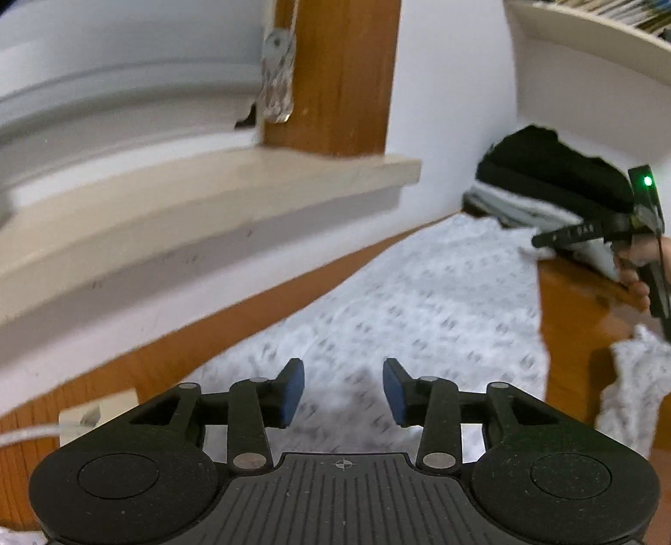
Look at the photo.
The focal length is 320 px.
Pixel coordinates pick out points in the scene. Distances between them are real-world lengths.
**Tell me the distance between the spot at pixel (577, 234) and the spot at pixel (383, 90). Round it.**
27 cm

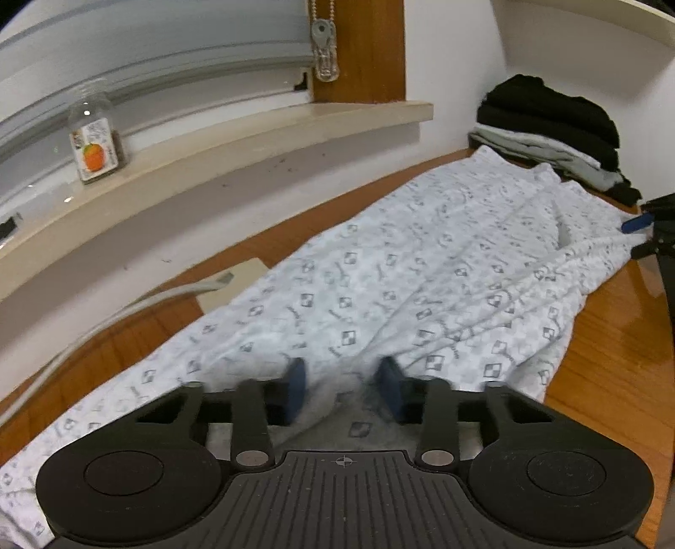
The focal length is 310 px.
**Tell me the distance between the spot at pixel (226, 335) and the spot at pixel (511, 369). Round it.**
17 cm

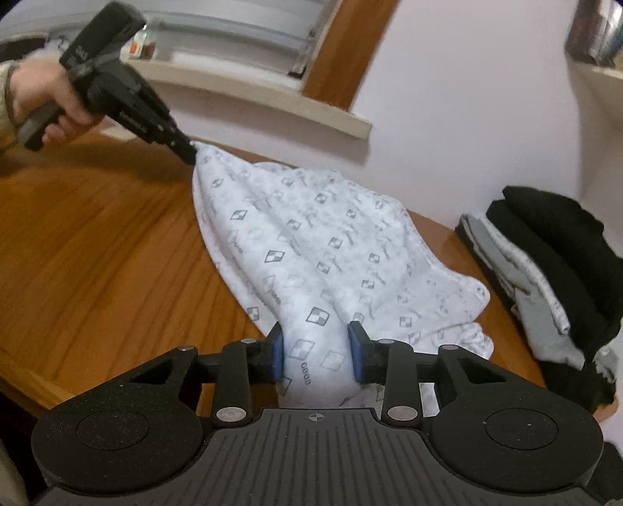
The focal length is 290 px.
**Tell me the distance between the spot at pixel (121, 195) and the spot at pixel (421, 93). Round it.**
43 cm

